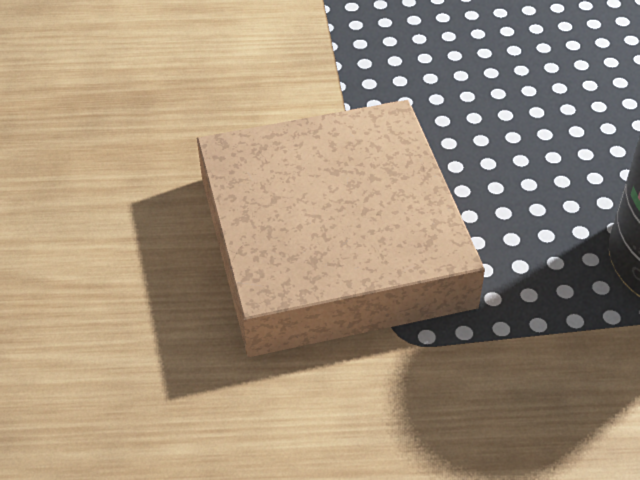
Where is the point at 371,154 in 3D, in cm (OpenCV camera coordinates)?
(2.5, -4.2, 53.5)

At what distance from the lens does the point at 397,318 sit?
501 millimetres

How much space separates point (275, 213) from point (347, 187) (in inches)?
1.48

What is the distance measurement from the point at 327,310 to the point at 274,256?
0.036m

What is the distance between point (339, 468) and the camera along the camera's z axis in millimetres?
459

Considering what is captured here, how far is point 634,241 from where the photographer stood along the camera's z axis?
0.495 m

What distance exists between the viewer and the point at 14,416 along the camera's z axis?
477 millimetres

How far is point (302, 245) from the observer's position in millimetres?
498

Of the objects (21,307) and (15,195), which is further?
(15,195)

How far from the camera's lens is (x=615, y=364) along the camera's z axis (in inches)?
19.37

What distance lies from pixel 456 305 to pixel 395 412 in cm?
6.1

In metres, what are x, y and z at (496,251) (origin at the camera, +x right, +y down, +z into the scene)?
(0.086, 0.006, 0.534)

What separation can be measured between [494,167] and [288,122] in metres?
0.111

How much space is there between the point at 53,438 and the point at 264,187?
150 millimetres

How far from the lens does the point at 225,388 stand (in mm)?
485

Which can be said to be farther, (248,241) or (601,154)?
(601,154)

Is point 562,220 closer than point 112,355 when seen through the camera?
No

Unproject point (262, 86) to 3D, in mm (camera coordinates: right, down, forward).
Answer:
(-32, -86, 614)

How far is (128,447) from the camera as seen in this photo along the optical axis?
0.467 meters

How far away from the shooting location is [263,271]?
48.8 centimetres
